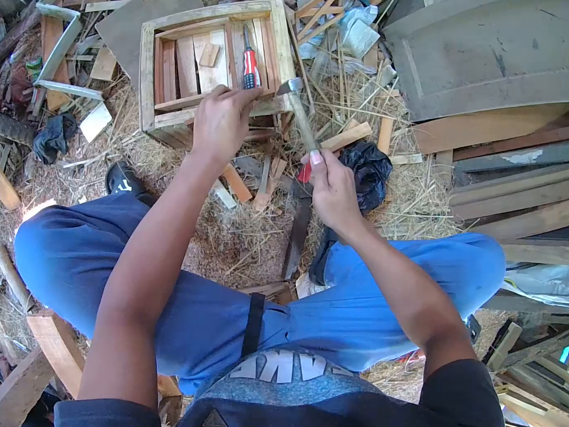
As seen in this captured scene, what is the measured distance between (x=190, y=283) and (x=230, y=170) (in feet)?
1.152

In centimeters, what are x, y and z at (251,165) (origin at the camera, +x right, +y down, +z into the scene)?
(-8.6, -12.5, 65.0)

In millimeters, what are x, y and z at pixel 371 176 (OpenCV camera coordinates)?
(243, -100, 671)

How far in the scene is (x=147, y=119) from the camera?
37.3 cm

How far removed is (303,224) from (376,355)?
1.328 ft

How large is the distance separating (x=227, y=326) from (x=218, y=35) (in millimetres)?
543

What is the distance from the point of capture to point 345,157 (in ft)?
2.005

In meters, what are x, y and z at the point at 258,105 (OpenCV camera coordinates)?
(-0.043, -0.184, 0.402)

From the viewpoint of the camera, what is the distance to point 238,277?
726mm

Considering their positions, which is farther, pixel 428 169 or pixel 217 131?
pixel 428 169

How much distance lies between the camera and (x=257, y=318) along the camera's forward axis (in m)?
0.408

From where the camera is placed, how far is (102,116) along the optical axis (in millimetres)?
606

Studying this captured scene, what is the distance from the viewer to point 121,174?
0.602 meters

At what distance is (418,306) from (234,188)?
51.8 cm

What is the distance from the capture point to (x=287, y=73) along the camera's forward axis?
39.0cm

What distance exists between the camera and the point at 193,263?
0.713 m

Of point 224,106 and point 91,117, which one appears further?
point 91,117

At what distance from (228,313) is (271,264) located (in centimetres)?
35.5

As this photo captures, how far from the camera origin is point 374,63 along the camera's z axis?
686 millimetres

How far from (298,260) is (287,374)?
47.0cm
